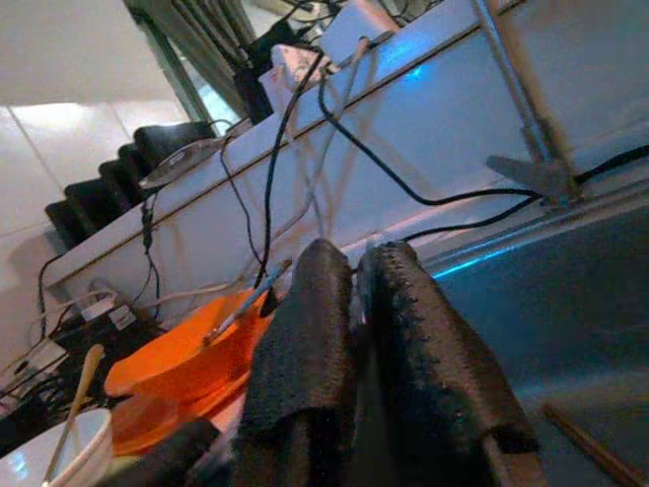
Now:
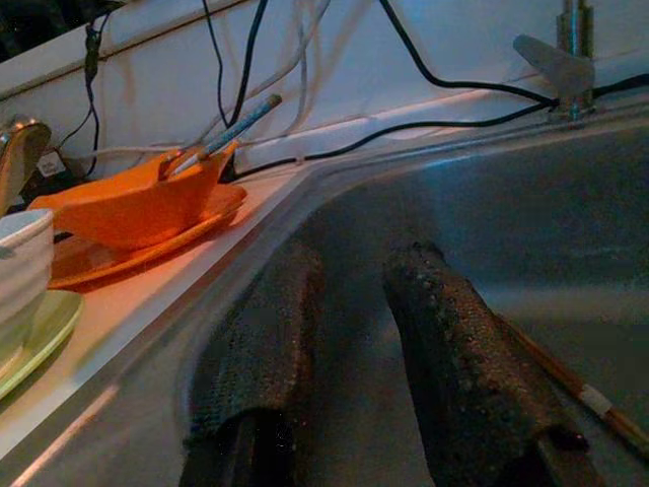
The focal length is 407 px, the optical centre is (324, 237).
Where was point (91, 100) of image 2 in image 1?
[150, 259]
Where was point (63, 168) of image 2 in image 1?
[134, 318]
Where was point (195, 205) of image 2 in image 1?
[240, 350]
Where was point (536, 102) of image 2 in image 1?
[528, 196]
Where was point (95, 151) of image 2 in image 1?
[158, 299]
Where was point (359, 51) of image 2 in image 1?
[361, 180]
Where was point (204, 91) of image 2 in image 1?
[238, 236]
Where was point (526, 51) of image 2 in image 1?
[500, 168]
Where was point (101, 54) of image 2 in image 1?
[155, 221]
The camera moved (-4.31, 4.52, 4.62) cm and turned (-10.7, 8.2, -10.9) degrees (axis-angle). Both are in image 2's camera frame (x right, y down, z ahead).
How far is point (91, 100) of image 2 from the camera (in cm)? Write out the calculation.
Match in image 1: (150, 259)
Lens distortion: small
Without the rotation = (150, 259) rotated by (10.7, -8.2, 10.9) degrees = (79, 139)
Parallax in y = 139 - 100 = 39 px
Pixels from centre = 139 - 237 = -98 px
Depth = (focal length · move down - pixels from centre · move ahead) / parallax = (407 · 4.52 - (-98) · 4.62) / 39 = (1839.64 - (-452.76)) / 39 = 2292.4 / 39 = 58.8 cm
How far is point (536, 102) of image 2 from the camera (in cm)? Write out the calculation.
Match in image 1: (528, 196)
Lens distortion: small
Without the rotation = (528, 196) rotated by (10.7, -8.2, 10.9) degrees = (475, 155)
Parallax in x = 475 - 536 = -61 px
Pixels from centre = 475 - 324 = 151 px
Depth = (focal length · move right - pixels from centre · move ahead) / parallax = (407 · (-4.31) - 151 · 4.62) / (-61) = (-1754.17 - 697.62) / (-61) = -2451.79 / (-61) = 40.2 cm
